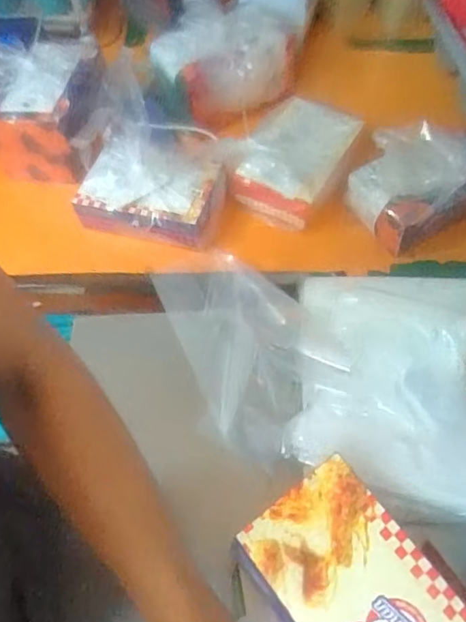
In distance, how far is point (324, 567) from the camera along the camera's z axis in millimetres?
422

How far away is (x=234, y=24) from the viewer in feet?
2.472

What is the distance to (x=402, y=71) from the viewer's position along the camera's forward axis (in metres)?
0.978

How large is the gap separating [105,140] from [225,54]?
21.8 cm

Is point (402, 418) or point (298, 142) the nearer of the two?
point (402, 418)

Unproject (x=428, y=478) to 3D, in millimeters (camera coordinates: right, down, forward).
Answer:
(183, 157, 513)

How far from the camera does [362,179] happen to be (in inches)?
27.01

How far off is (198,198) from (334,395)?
0.307 meters

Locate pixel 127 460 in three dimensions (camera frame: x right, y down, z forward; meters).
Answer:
(-0.069, 0.098, 0.360)

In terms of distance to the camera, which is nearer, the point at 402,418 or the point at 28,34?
the point at 402,418

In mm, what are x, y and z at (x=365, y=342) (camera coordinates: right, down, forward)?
(144, 34, 591)

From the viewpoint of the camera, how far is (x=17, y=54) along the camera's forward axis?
0.725m

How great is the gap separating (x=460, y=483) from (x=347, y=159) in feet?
1.332

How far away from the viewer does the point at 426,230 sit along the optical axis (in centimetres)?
67.4

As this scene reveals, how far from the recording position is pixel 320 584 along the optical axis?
0.417 meters

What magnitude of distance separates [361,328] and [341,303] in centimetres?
3.9

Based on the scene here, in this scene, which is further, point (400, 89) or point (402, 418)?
point (400, 89)

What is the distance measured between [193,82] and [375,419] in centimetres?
54.5

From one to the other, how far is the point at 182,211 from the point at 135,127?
0.123 meters

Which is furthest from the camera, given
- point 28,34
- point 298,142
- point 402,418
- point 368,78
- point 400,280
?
point 368,78

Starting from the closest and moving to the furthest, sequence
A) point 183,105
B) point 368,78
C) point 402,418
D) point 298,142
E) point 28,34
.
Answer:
1. point 402,418
2. point 298,142
3. point 183,105
4. point 28,34
5. point 368,78

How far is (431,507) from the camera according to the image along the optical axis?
50.5 centimetres

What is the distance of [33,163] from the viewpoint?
0.787 m
